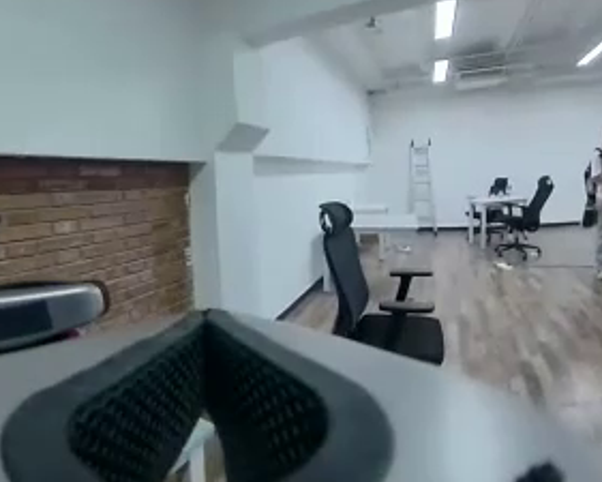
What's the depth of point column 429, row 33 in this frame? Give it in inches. 177 in
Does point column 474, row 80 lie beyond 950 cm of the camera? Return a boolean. False
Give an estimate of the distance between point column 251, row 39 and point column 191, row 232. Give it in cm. 126 cm
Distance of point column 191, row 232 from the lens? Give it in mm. 1906 mm
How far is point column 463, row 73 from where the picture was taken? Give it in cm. 622 cm
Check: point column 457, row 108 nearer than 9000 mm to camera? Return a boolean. True
